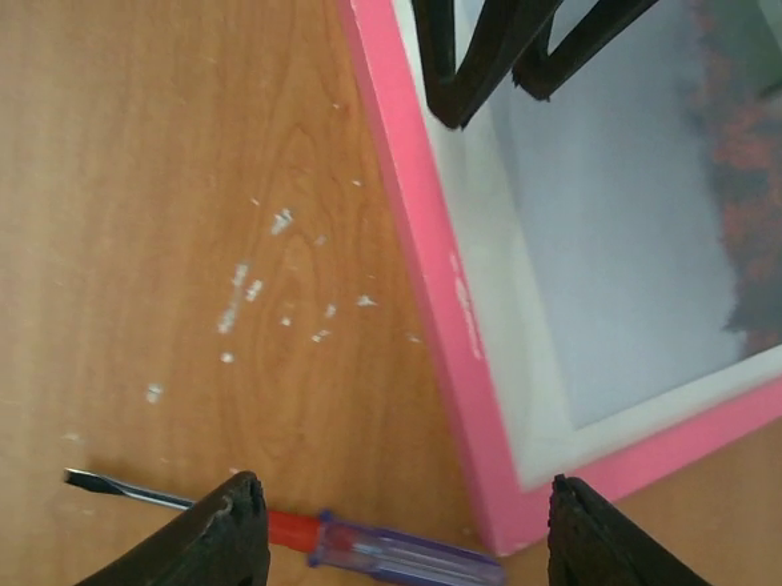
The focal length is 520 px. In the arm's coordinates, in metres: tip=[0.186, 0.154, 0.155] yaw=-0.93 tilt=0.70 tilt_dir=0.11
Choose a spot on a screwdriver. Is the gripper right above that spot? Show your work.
Screwdriver: at (388, 556)
Where the gripper would land: (283, 423)
Error right in the image ≈ 0.043 m
Error up in the image ≈ -0.057 m
Image right, in the arm's axes = (cos(yaw), sin(yaw)) = (cos(-0.93), sin(-0.93)) = (0.598, -0.802)
Image up, in the arm's axes = (-sin(yaw), cos(yaw)) = (0.802, 0.598)
Move = error right * image right + error up * image up = 0.043 * (0.598, -0.802) + (-0.057) * (0.802, 0.598) = (-0.020, -0.069) m
Goal = tip + move = (0.186, 0.154) + (-0.020, -0.069) = (0.166, 0.085) m
Length of the move = sqrt((-0.020)^2 + (-0.069)^2) = 0.072 m
Lined up (within 0.02 m)? 0.072 >= 0.02, so no
